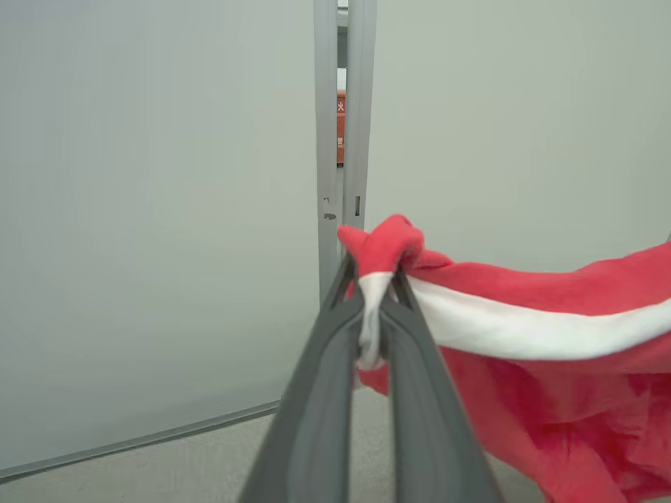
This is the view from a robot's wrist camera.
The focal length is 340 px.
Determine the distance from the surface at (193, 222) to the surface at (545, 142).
roughly 24.1 in

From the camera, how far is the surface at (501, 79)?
That's 20.1 in.

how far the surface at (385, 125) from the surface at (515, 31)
Just about 9.7 in.

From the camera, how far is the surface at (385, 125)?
19.8 in.

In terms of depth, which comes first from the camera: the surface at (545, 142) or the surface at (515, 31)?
Looks like the surface at (515, 31).

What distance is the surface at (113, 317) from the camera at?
Approximately 20.8 in.

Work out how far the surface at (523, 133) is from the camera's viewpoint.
Its depth is about 22.3 in.

